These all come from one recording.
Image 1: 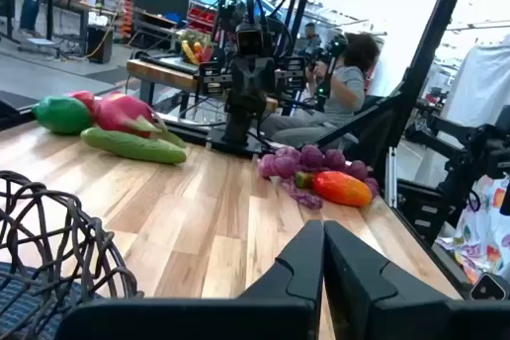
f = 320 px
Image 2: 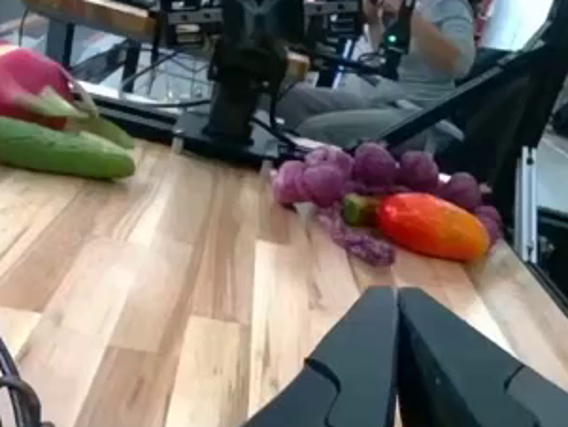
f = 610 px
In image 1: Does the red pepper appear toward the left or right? Right.
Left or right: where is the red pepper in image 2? Right.
